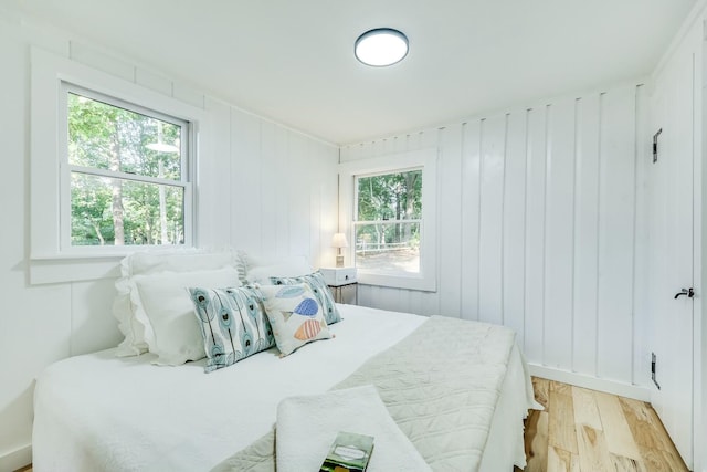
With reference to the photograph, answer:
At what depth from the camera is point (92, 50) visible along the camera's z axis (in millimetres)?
1885

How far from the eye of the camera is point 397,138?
11.3 feet

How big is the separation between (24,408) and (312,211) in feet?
8.38

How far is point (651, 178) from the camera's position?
219 centimetres

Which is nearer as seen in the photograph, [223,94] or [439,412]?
[439,412]

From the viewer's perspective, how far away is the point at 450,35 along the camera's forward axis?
69.7 inches

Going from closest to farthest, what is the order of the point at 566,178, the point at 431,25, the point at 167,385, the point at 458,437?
1. the point at 458,437
2. the point at 167,385
3. the point at 431,25
4. the point at 566,178

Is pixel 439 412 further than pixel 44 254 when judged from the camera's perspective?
No

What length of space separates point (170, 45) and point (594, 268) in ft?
10.9

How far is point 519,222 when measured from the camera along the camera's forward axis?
8.85ft

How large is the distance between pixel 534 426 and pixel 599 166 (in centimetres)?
194

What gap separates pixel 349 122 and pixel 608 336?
9.31 feet

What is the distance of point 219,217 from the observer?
8.42 ft

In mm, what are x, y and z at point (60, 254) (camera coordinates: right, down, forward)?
(-1654, 106, 1750)

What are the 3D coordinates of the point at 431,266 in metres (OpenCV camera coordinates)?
(0.80, 0.32, 3.17)

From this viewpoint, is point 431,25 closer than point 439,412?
No

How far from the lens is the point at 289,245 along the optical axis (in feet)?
10.6

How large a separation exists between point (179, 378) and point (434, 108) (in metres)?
2.71

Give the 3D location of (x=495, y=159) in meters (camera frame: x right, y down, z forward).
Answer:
(1.29, -0.69, 2.81)

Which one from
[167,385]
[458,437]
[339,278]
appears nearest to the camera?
[458,437]

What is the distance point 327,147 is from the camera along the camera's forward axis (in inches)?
147

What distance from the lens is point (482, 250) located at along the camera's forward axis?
2.88m

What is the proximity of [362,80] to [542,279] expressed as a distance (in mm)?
2159
